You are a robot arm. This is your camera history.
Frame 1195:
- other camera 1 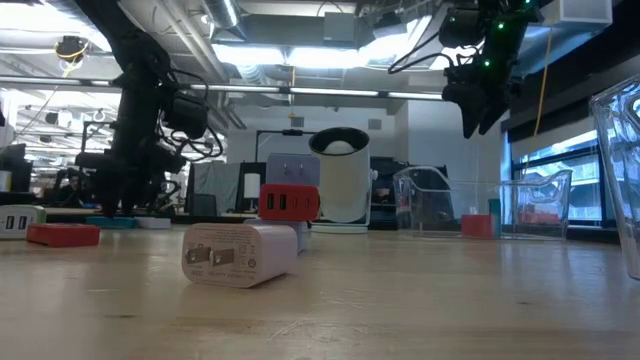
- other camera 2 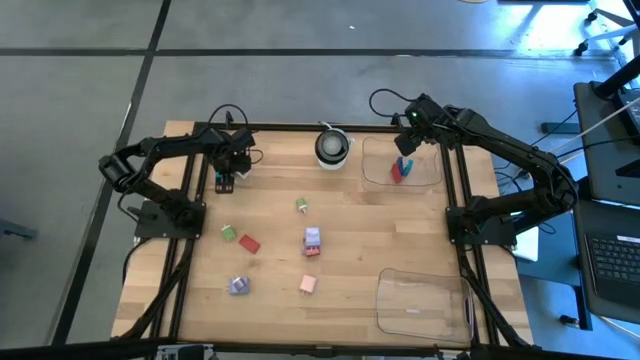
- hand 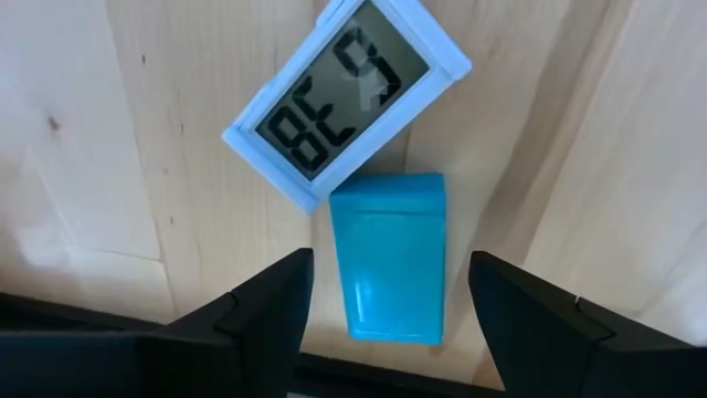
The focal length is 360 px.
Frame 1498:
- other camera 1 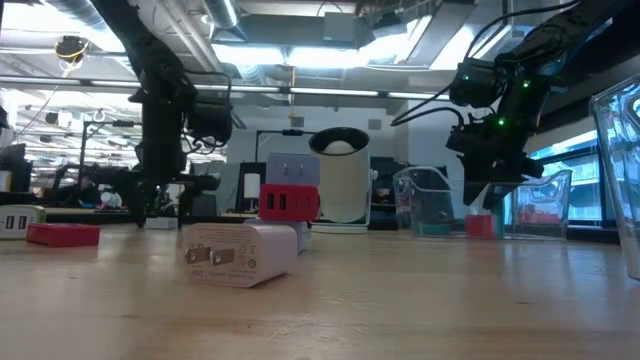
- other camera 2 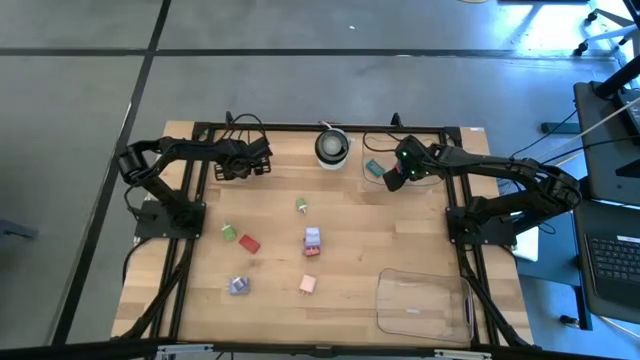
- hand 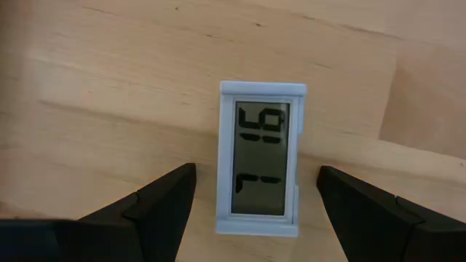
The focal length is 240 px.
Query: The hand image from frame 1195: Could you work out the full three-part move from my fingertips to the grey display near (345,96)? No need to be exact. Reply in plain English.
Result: About 0.01 m left, 0.05 m up and 0.00 m back.
